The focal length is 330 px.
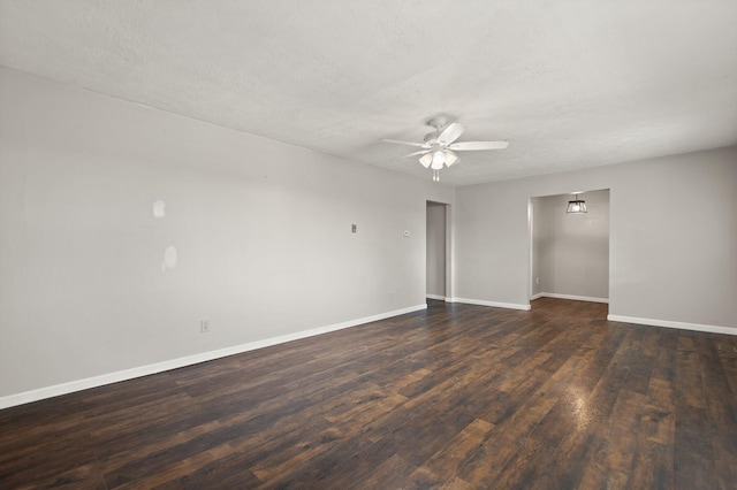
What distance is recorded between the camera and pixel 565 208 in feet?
25.1

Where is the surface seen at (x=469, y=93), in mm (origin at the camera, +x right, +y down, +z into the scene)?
(873, -1311, 2857)

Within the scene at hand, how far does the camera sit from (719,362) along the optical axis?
11.2ft

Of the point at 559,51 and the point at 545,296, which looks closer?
the point at 559,51

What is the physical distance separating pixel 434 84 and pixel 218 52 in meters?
1.64

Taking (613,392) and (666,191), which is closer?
(613,392)

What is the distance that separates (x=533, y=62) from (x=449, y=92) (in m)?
0.67

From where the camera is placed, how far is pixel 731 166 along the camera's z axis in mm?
4469

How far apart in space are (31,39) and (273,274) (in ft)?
9.15

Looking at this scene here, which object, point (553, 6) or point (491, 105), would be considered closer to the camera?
point (553, 6)

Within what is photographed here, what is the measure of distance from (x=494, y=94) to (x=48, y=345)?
4268mm

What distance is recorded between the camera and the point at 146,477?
5.72 feet

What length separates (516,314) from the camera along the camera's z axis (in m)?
5.90

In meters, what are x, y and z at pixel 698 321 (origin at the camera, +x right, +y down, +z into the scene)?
(4.69, 1.09, 4.70)

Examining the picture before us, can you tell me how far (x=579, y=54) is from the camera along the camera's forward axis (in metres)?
2.29

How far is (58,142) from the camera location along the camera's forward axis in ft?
8.92

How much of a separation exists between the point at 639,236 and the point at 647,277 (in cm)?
64

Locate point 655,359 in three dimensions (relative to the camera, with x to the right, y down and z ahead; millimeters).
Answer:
(3093, 1234, 3553)

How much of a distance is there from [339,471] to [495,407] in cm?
132

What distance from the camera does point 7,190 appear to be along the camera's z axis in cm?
252

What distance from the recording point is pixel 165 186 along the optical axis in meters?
3.26

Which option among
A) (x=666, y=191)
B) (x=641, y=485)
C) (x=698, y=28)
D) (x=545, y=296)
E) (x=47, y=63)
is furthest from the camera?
(x=545, y=296)

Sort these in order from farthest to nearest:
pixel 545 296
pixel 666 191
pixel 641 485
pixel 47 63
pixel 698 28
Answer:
pixel 545 296
pixel 666 191
pixel 47 63
pixel 698 28
pixel 641 485
